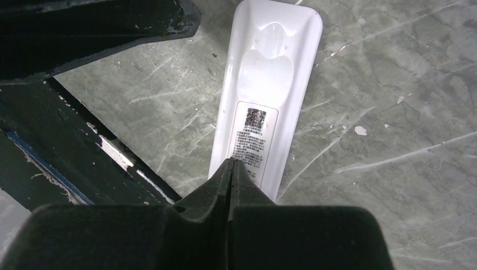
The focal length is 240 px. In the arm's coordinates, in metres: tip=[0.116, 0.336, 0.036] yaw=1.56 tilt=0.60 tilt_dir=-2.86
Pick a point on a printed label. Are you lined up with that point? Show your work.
Printed label: pixel (255, 116)
Going straight down, the gripper lands at: (242, 149)
Error right in the picture ≈ 0.013 m
Error up in the picture ≈ 0.030 m
Picture right, in the arm's axes = (cos(yaw), sin(yaw)) = (cos(1.56), sin(1.56)) = (0.011, 1.000)
Picture up, in the arm's axes = (-sin(yaw), cos(yaw)) = (-1.000, 0.011)
Move = error right × picture right + error up × picture up = 0.013 × (0.011, 1.000) + 0.030 × (-1.000, 0.011) = (-0.030, 0.013) m
Target = tip + move = (0.116, 0.336) + (-0.030, 0.013) = (0.086, 0.349) m
Length of the move = √((-0.030)² + 0.013²) = 0.033 m
Lined up (within 0.02 m)? 0.033 ≥ 0.02, so no
